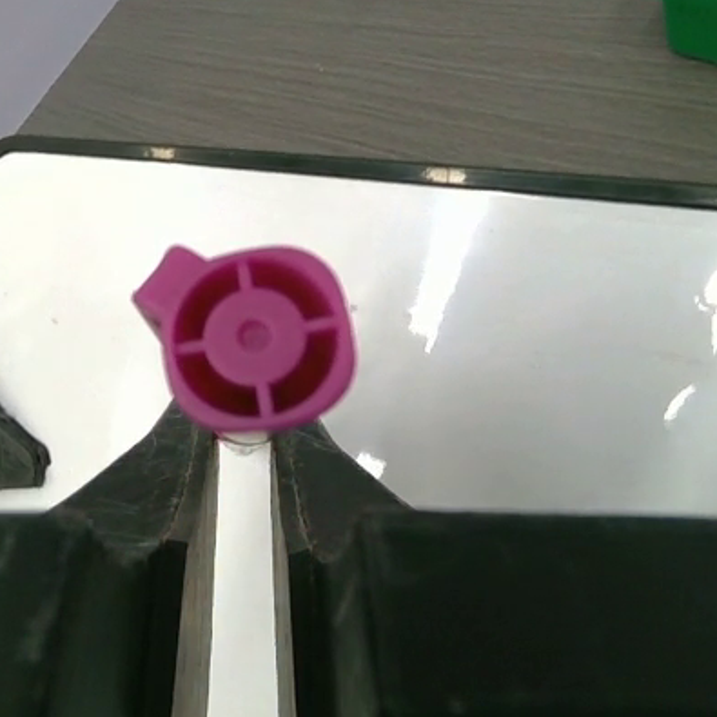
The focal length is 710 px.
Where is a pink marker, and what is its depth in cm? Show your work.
Position in the image: (253, 327)
Edge pixels: (244, 251), (244, 432)
Span in pixels = 432 - 251 = 181 px
Physical span: about 1.7 cm
Distance = focal length * physical span / span in pixels = 710 * 1.7 / 181 = 6.7 cm
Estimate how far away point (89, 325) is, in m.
0.239
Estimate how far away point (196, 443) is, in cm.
10.5
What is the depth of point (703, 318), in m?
0.156
